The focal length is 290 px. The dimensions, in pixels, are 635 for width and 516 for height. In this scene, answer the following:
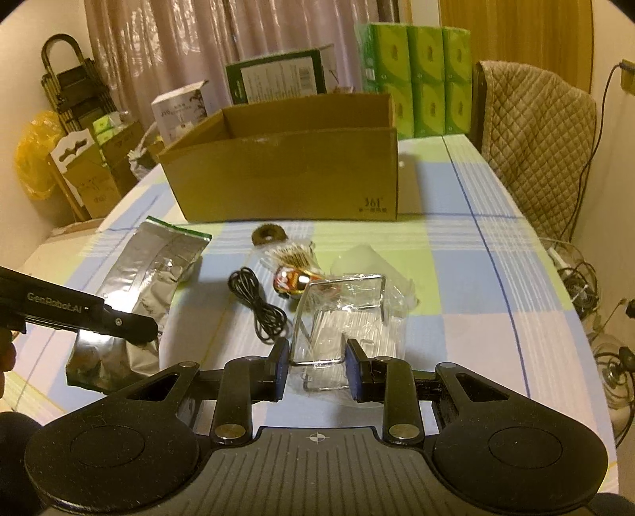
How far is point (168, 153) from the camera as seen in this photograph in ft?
1.200

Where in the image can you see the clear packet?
[349,314]

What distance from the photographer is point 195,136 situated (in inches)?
17.46

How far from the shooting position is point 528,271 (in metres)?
0.287

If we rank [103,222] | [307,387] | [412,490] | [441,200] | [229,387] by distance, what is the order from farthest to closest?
[103,222] → [441,200] → [307,387] → [229,387] → [412,490]

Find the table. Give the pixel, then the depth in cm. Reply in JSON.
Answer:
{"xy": [476, 278], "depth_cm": 29.4}

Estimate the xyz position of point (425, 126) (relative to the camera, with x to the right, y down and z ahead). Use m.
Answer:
(0.240, -0.328, 0.571)

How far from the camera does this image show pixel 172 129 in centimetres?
60.8

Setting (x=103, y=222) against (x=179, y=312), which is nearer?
(x=179, y=312)

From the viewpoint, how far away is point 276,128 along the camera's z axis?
523mm

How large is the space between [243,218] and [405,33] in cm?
48.4

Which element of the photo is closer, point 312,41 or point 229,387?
point 229,387

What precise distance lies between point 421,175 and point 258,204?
27.8cm

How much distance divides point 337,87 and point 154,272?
67.8 centimetres

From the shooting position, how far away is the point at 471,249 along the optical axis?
0.327m

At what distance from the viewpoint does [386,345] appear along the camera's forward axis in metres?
0.142

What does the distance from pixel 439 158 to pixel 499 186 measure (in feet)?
0.440

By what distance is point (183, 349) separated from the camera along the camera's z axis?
11.02 inches

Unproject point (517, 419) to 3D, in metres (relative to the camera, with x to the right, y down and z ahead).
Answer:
(0.048, 0.034, 0.053)
